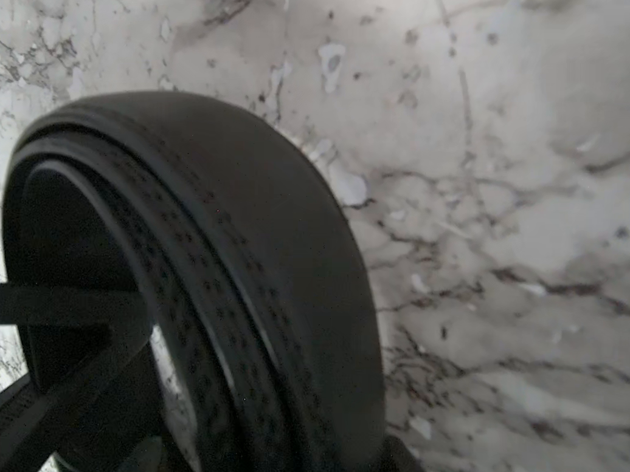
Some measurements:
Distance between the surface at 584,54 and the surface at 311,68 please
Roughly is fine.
5 cm
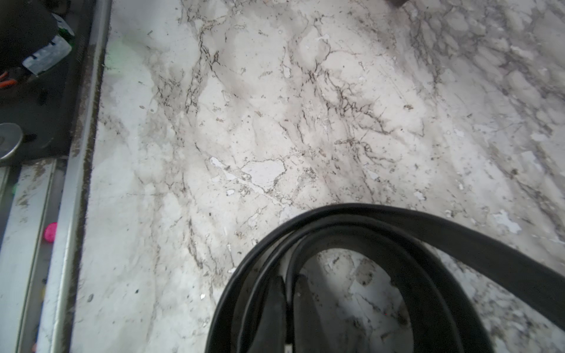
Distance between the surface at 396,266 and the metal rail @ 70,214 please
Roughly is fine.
21 cm
